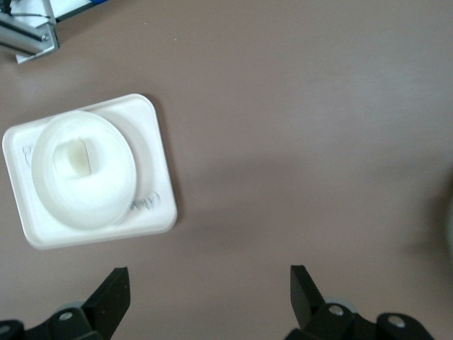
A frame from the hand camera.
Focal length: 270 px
With respect to the gripper tips, the lateral displacement of the bun near x=72, y=157 is 24.9 cm left.
The Euclidean distance from the gripper fingertips to the plate near x=106, y=191 is 34.8 cm.
The left-right offset of the tray near x=158, y=205 with respect to the end effector is 9.7 cm left.
Along where the gripper points, the separation between its tips and the tray near x=158, y=205 is 27.0 cm.
In the gripper's forward direction, the gap from the tips to the bun near x=72, y=157 measures 30.5 cm.
